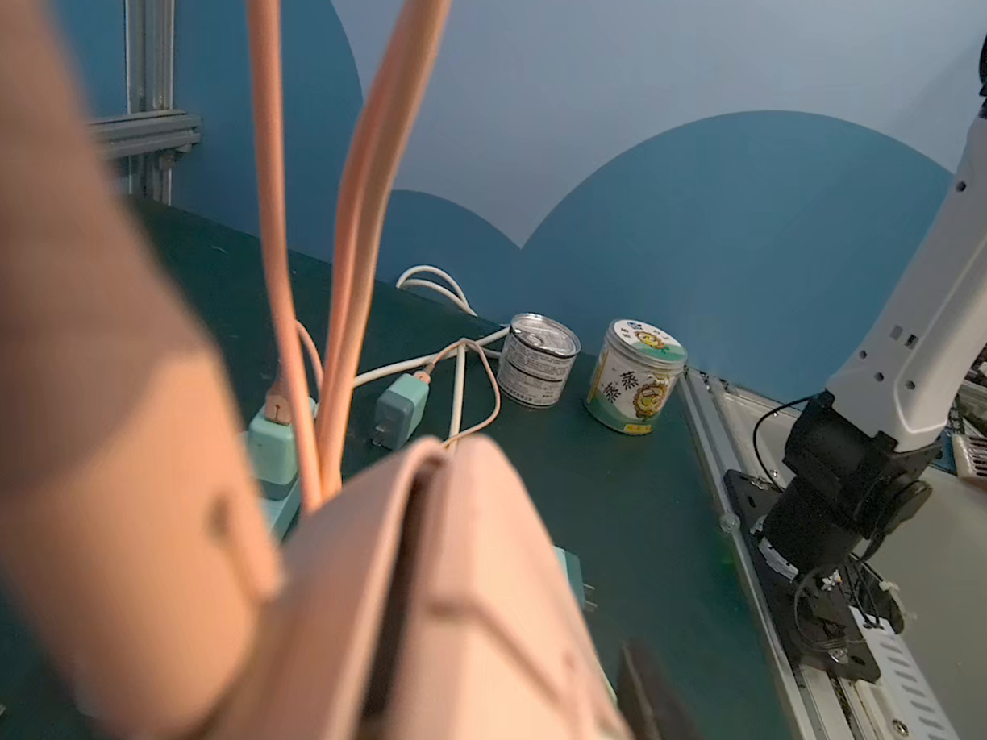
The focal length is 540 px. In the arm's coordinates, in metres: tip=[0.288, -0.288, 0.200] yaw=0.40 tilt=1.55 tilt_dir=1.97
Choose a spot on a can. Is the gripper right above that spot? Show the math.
Can: pixel (641, 360)
Going straight down, the gripper lands: below the picture
Offset right in the picture ≈ 0.169 m
Offset up in the picture ≈ 0.388 m
Picture right, in the arm's axes = (cos(yaw), sin(yaw)) = (cos(0.40), sin(0.40)) = (0.921, 0.389)
Picture up, in the arm's axes = (-sin(yaw), cos(yaw)) = (-0.389, 0.921)
Move = offset right * picture right + offset up * picture up = 0.169 * (0.921, 0.389) + 0.388 * (-0.389, 0.921) = (0.005, 0.423) m
Goal = tip + move = (0.288, -0.288) + (0.005, 0.423) = (0.293, 0.135) m
Length of the move = sqrt(0.005^2 + 0.423^2) = 0.423 m
Lined up (within 0.02 m)? 0.423 >= 0.02, so no
